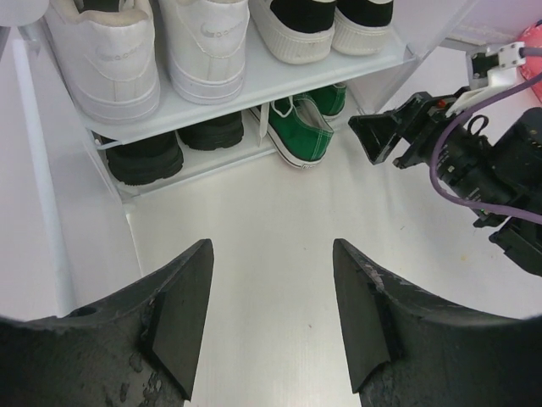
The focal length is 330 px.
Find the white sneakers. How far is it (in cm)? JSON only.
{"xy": [135, 51], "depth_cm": 22.6}
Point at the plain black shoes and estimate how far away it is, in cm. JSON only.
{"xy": [144, 157], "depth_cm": 37.7}
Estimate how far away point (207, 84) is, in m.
0.293
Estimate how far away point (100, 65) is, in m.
0.227
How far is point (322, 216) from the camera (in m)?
0.491
